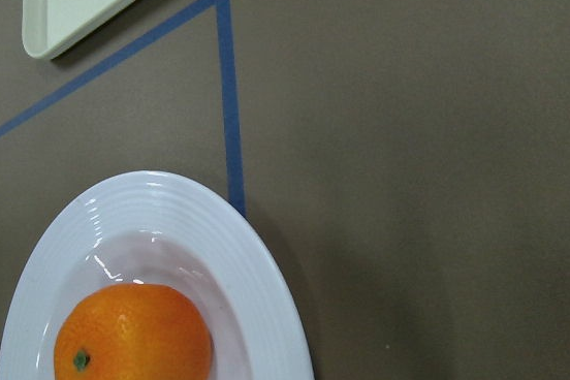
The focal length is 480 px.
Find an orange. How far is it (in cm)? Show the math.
Location: (133, 349)
Opposite edges: (54, 360), (210, 360)
Size in the image = 210 - 54 = 156 px
Real size ≈ 7.1 cm
Distance = focal length · real size / size in the image = 480 · 7.1 / 156 = 21.8 cm
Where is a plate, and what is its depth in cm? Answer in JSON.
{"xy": [145, 227], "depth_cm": 24.1}
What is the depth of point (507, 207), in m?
0.171
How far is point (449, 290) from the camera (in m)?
0.179
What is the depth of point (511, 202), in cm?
17.1
